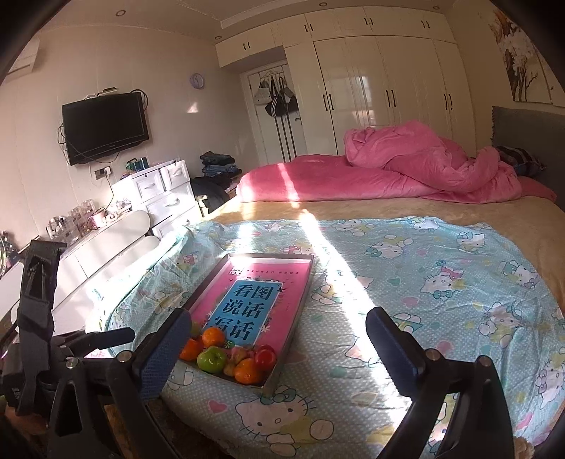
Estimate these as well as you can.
Query: Tell me the distance from the viewpoint to the spot at pixel [191, 279].
Result: ~0.53 m
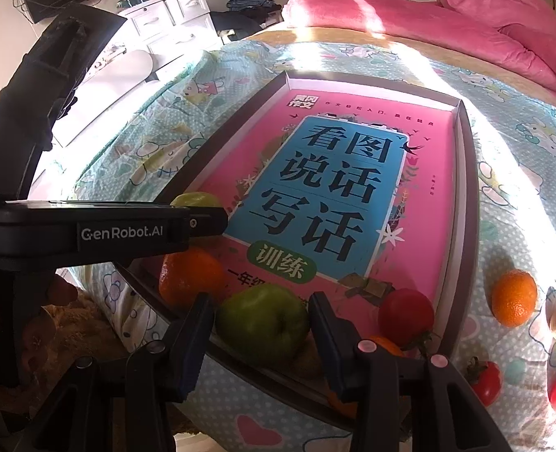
Query: Tell me the distance from the viewpoint to the spot at pixel [454, 197].
Result: ~0.17 m
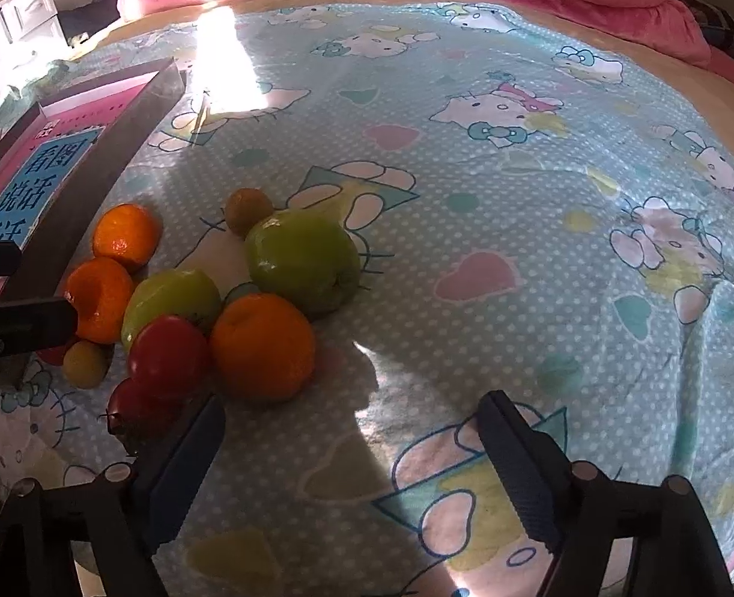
Query: Tell me the distance from the viewpoint to the spot at pixel [548, 354].
Result: ~0.13 m
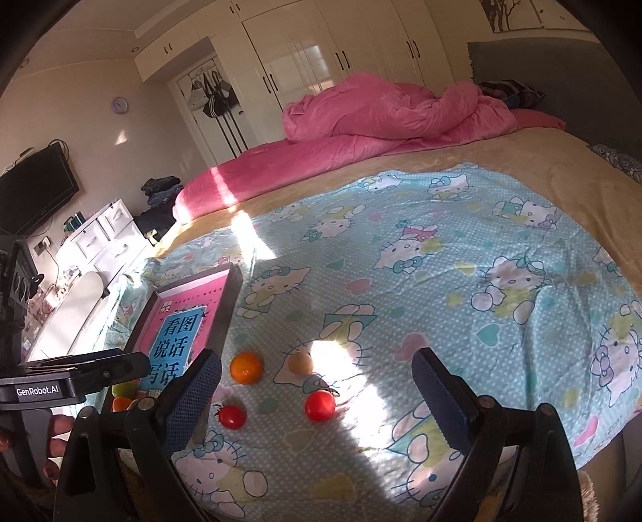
Query: Tell me the distance from the viewpoint to the spot at pixel [290, 327].
Result: ~0.31 m
